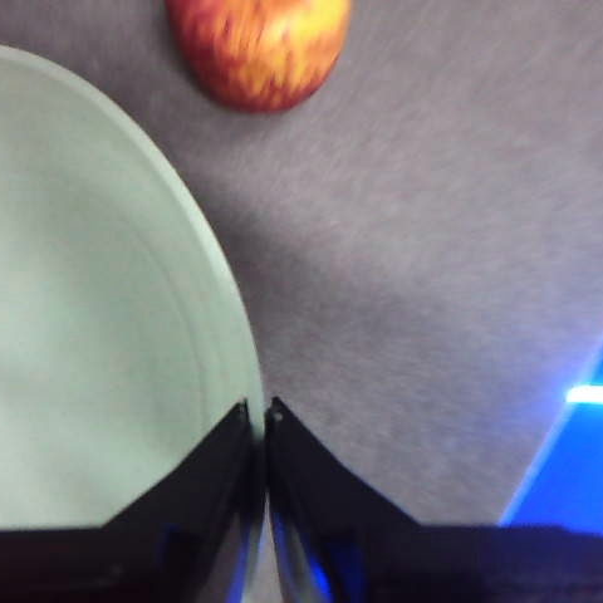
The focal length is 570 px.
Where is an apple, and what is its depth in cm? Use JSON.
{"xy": [259, 43], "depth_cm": 21.3}
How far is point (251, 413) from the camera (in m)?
0.121
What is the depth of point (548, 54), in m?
0.253
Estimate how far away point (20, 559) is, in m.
0.054
